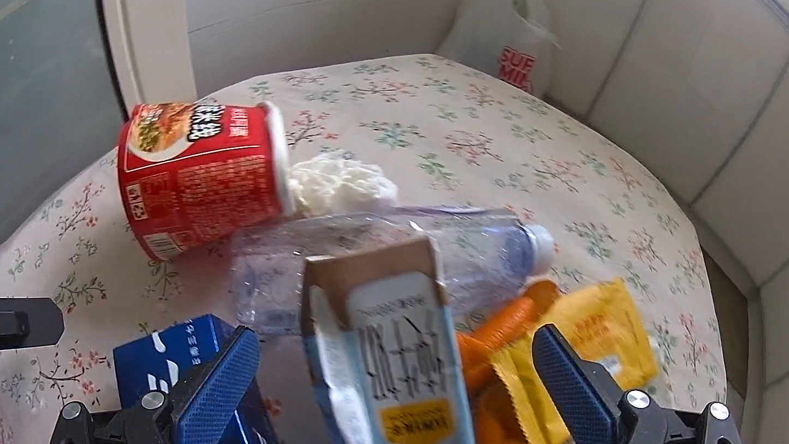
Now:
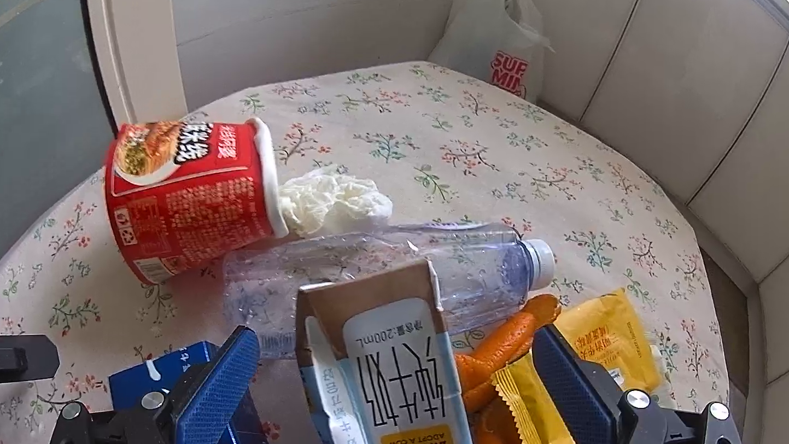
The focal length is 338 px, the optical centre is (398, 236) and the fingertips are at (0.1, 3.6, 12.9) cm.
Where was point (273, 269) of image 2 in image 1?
[280, 245]
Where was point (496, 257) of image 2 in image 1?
[497, 241]
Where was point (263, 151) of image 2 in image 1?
[273, 132]
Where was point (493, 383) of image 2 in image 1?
[492, 363]
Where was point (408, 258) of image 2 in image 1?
[412, 236]
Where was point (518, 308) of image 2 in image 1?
[518, 292]
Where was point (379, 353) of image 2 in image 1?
[381, 325]
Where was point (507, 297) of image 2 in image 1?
[507, 281]
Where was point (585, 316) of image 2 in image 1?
[584, 303]
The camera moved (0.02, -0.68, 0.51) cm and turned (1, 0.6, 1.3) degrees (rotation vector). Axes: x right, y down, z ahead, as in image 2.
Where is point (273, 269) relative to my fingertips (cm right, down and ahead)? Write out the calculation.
Match in image 1: (280, 245)
Lens distortion: too large to triangulate
Estimated depth ≈ 15.2 cm
Right of the camera ≈ -5.9 cm
Down from the camera ≈ 1.6 cm
From the fingertips = (right, down, depth) − fingertips = (-5.9, 1.6, 15.2) − (0.1, 3.6, 12.9) = (-6.0, -2.0, 2.3) cm
Would the fingertips close on that exact spot? no
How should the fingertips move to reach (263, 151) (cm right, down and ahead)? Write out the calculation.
Match in image 1: (273, 132)
Lens distortion: too large to triangulate
Estimated depth ≈ 13.8 cm
Right of the camera ≈ -6.0 cm
Down from the camera ≈ -3.7 cm
From the fingertips = (right, down, depth) − fingertips = (-6.0, -3.7, 13.8) − (0.1, 3.6, 12.9) = (-6.1, -7.3, 0.9) cm
Would the fingertips close on that exact spot? no
